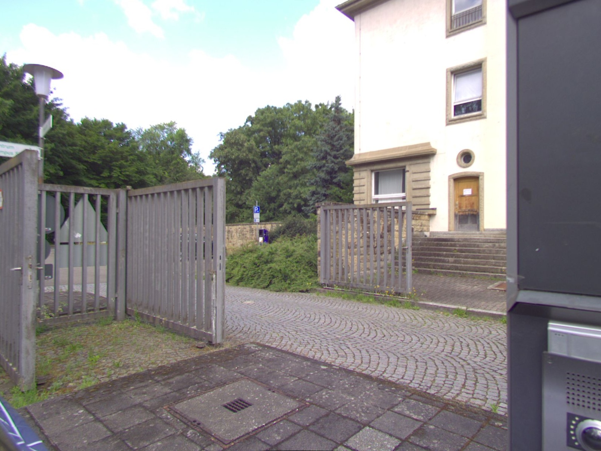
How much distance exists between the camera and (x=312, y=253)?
12121 mm

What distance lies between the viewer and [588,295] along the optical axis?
8347mm

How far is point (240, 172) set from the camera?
161ft

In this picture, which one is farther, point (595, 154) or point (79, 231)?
point (595, 154)

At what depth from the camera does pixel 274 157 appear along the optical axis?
56620 millimetres

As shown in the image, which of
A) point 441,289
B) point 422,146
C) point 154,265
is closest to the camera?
point 154,265

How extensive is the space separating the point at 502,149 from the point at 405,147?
3903 millimetres

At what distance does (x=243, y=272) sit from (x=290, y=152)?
101 feet

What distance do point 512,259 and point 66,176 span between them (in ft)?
179

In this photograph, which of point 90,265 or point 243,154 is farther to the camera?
point 243,154

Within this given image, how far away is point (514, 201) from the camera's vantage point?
44.1 ft

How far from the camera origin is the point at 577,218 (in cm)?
1220

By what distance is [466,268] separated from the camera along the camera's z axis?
37.4 feet

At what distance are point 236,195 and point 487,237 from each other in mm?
45219

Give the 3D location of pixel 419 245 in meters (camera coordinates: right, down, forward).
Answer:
(4.29, 0.72, 13.50)

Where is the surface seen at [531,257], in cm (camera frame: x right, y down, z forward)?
(659, 88, 1068)

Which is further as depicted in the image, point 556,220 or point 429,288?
point 556,220

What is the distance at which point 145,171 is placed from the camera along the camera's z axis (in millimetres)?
54463

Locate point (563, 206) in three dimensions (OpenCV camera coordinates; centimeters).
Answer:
(873, -60, 1244)

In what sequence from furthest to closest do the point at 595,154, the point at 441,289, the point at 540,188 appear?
the point at 540,188, the point at 595,154, the point at 441,289

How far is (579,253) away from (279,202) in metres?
32.4

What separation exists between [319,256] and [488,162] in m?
7.40

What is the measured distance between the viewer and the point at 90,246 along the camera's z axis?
20.2 ft
